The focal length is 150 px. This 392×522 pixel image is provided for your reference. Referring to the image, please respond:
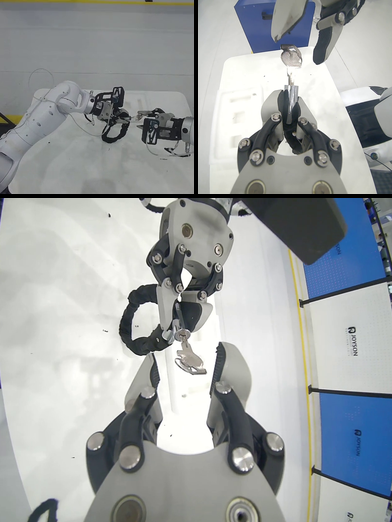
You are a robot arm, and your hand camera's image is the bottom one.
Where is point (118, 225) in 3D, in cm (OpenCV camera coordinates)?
(-22.5, -38.8, 38.3)

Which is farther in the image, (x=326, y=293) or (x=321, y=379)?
(x=321, y=379)

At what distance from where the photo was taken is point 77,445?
1.113 feet

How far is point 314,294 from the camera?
2377 mm

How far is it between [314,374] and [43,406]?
333.6cm

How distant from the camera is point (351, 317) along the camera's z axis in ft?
6.81

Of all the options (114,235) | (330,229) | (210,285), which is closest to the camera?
(330,229)

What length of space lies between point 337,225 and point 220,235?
0.340 feet

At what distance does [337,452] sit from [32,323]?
3.75 meters

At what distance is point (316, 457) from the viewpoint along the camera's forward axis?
8.633 feet

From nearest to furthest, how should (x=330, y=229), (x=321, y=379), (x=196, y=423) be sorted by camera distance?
(x=330, y=229) → (x=196, y=423) → (x=321, y=379)

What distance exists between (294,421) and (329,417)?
2.816ft

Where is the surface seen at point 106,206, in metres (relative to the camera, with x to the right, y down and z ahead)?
(-0.254, -0.435, 0.363)

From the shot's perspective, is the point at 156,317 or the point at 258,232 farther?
the point at 258,232

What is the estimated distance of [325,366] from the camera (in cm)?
245.3

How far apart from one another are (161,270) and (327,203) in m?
0.13

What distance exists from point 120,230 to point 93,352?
0.36 metres

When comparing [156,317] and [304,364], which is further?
[304,364]

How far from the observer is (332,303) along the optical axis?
225.5 centimetres

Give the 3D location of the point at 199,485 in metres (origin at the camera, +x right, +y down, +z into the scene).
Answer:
(0.001, 0.044, 0.052)

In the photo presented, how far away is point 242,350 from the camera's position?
1.60 m

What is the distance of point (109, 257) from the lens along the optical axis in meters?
0.37

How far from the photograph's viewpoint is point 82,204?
329 millimetres
